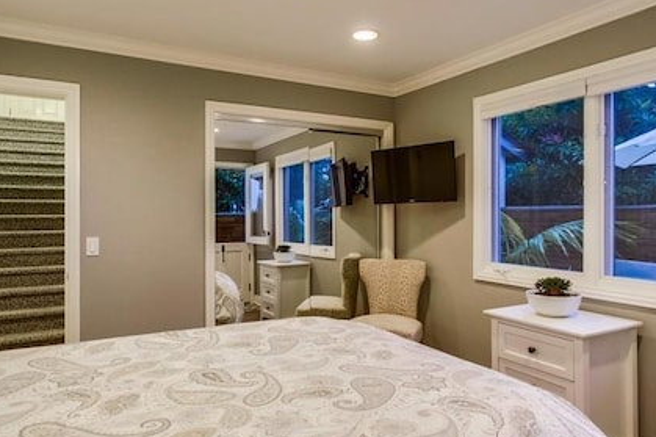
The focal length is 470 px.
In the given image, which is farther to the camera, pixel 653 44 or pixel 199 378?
pixel 653 44

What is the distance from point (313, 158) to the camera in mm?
4744

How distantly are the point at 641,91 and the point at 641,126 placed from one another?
18cm

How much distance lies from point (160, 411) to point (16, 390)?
51cm

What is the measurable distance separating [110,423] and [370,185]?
3.23 meters

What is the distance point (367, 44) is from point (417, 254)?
175cm

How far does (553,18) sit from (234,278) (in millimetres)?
4324

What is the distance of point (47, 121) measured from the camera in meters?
6.26

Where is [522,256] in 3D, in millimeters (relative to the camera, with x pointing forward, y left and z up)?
(3149, -1327, -254)

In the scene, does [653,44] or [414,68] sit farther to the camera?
[414,68]

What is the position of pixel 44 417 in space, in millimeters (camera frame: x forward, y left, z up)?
(1243, 729, -511)

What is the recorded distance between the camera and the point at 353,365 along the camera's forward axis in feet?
5.36

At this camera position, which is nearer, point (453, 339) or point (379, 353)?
point (379, 353)

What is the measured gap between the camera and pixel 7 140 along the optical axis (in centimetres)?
569

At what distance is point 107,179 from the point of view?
9.97 feet

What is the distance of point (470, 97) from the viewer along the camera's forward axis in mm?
3375

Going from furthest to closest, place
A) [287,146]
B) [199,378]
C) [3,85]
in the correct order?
[287,146]
[3,85]
[199,378]

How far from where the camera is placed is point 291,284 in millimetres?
4827

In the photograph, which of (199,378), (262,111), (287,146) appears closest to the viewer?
(199,378)

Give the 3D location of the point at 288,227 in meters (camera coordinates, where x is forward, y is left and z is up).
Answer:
(5.26, 0.44, -0.10)

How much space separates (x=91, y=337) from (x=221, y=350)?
1.55 meters

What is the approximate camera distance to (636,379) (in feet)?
7.82

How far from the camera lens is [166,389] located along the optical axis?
1.44 m
